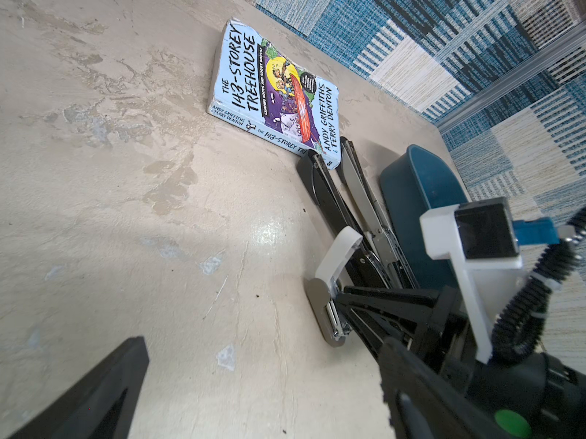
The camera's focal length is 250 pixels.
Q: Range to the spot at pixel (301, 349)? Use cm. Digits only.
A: 23.6
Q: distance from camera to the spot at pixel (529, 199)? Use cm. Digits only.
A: 70.7
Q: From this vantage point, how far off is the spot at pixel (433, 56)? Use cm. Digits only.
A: 66.2
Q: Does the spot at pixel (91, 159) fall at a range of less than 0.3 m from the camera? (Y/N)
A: Y.
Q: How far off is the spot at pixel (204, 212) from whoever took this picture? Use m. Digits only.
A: 0.225
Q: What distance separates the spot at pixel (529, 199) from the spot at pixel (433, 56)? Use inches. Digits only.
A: 16.4
